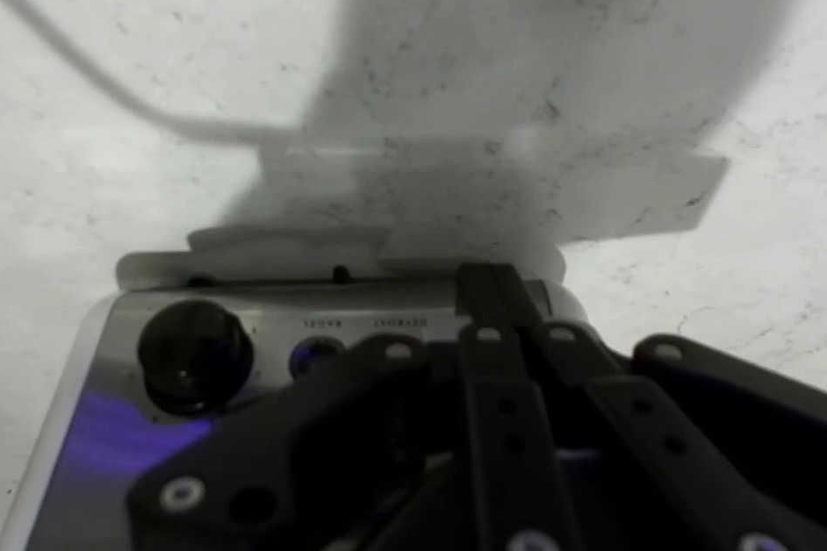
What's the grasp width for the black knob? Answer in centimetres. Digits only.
2.8
